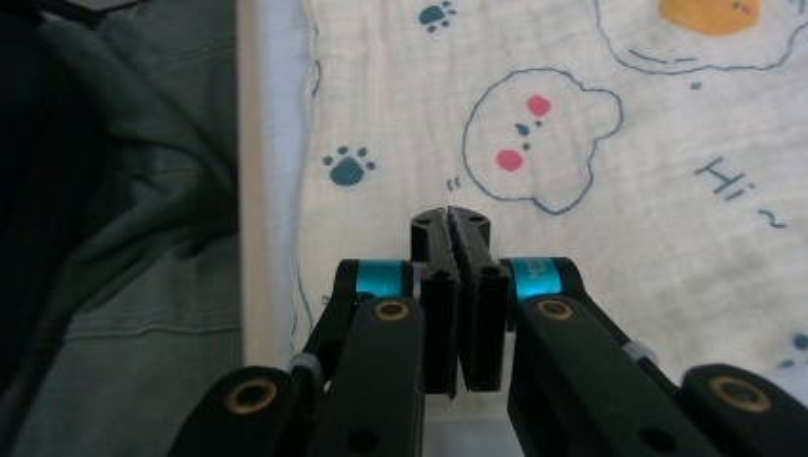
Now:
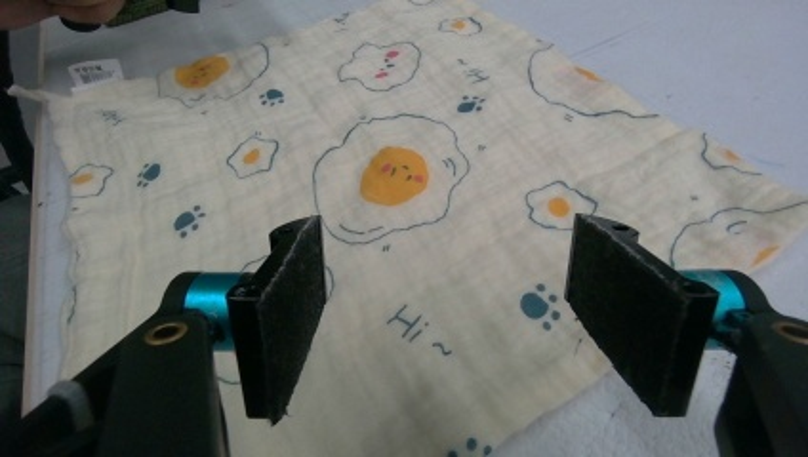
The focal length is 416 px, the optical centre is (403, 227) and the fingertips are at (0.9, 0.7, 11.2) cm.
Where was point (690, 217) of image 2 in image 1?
out of view
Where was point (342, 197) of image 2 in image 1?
[631, 19]
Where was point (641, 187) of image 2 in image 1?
out of view
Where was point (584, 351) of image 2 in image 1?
out of view
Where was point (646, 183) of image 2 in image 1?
out of view
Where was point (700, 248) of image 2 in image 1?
out of view
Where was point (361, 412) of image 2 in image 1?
[656, 262]
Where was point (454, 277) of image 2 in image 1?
[793, 139]
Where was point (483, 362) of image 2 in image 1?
out of view
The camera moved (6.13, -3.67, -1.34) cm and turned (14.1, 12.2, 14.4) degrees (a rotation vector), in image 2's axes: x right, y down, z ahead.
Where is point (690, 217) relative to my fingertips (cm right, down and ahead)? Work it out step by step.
Same point in image 1: out of view, so can't triangulate
Depth ≈ 16.7 cm
Right of the camera ≈ 11.7 cm
Down from the camera ≈ -0.4 cm
From the fingertips = (right, down, depth) - fingertips = (11.7, -0.4, 16.7) - (0.9, 0.7, 11.2) = (10.8, -1.1, 5.5) cm
Between the fingers? no
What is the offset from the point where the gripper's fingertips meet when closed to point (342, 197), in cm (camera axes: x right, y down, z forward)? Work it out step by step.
Same point in image 1: (631, 19)
Lens distortion: small
With the camera's turn undone = (631, 19) rotated by (-14.1, -12.2, -14.4) degrees = (476, 113)
Shift in x = 476 - 342 = 134 px
Pixels from centre = 476 - 403 = 73 px
Depth = (focal length × move right - pixels from centre × move ahead) / shift = (416 × 6.13 - 73 × (-1.34)) / 134 = (2550.08 - (-97.82)) / 134 = 2647.9 / 134 = 19.8 cm
Right of the camera = (x - centre x) × depth / focal length = (342 - 403) × 19.8 / 416 = -2.9 cm
Down from the camera = (y - centre y) × depth / focal length = (197 - 227) × 19.8 / 416 = -1.4 cm
From the fingertips = (right, down, depth) - fingertips = (-2.9, -1.4, 19.8) - (0.9, 0.7, 11.2) = (-3.8, -2.1, 8.6) cm
Between the fingers? no
